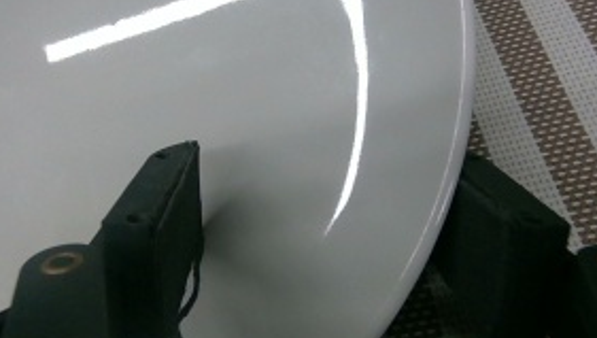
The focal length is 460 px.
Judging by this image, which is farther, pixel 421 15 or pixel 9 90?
pixel 9 90

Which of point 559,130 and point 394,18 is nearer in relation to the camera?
point 394,18

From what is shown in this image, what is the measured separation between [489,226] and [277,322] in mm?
39

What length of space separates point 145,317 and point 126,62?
0.246 feet

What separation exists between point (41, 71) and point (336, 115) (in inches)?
3.59

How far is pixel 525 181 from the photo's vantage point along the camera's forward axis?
0.370 ft

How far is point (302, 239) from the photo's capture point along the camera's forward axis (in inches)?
3.43

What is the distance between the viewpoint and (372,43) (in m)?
0.093

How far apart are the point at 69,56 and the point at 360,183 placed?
9.4cm

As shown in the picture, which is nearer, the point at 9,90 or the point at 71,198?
the point at 71,198

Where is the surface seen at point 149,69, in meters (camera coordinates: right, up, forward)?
(-0.038, 0.026, 0.116)

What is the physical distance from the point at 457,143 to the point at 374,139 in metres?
0.015

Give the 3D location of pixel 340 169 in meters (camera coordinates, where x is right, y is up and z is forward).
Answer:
(0.008, 0.000, 0.089)

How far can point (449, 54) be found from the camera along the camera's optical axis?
8.4 centimetres

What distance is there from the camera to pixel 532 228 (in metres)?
0.067

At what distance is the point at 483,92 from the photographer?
0.408 feet

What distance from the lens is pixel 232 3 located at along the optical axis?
113 mm

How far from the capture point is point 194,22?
116mm

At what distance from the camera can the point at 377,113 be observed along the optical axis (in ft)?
0.291

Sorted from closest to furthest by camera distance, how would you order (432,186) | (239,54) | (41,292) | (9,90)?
(41,292), (432,186), (239,54), (9,90)

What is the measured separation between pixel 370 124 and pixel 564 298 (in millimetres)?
41

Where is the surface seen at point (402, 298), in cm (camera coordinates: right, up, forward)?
(1.7, -2.1, 7.7)

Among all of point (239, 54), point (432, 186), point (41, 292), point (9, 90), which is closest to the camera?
point (41, 292)
